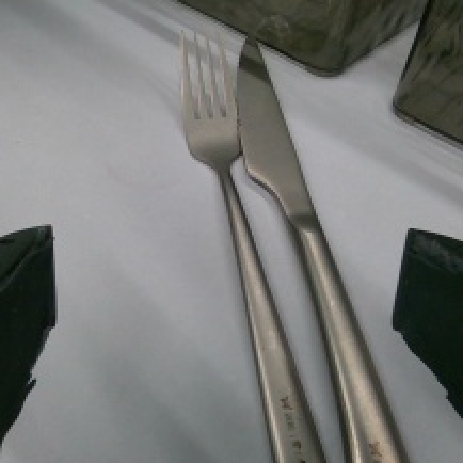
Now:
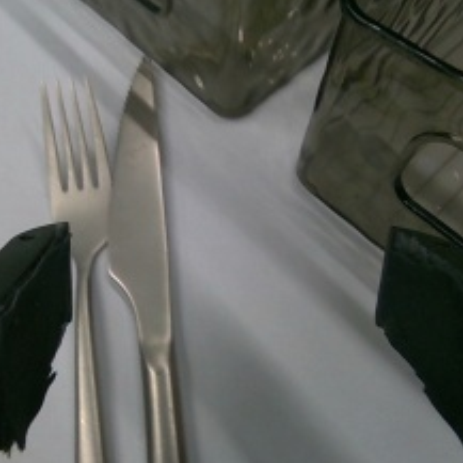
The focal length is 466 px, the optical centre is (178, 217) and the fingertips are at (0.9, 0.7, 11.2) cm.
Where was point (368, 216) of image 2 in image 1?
out of view
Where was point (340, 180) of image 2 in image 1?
[438, 105]
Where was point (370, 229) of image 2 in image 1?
out of view
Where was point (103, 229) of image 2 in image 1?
[234, 144]
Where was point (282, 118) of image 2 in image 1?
[372, 77]
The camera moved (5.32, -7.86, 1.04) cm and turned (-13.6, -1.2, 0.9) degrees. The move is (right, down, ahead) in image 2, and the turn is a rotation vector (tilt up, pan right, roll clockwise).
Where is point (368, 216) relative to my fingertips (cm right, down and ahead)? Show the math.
In image 1: out of view, so can't triangulate
Depth ≈ 15.4 cm
Right of the camera = (x - centre x) * depth / focal length = (368 - 178) * 15.4 / 466 = 6.3 cm
Down from the camera = (y - centre y) * depth / focal length = (216 - 217) * 15.4 / 466 = 0.0 cm
Offset = (right, down, depth) - fingertips = (6.3, 0.0, 15.4) - (0.9, 0.7, 11.2) = (5.4, -0.7, 4.2) cm
If I closed now, would that point be between the fingertips? no
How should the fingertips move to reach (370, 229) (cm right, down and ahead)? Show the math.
In image 1: out of view, so can't triangulate
Depth ≈ 15.7 cm
Right of the camera = (x - centre x) * depth / focal length = (370 - 178) * 15.7 / 466 = 6.5 cm
Down from the camera = (y - centre y) * depth / focal length = (229 - 217) * 15.7 / 466 = 0.4 cm
Offset = (right, down, depth) - fingertips = (6.5, 0.4, 15.7) - (0.9, 0.7, 11.2) = (5.6, -0.3, 4.5) cm
If I closed now, would that point be between the fingertips? no
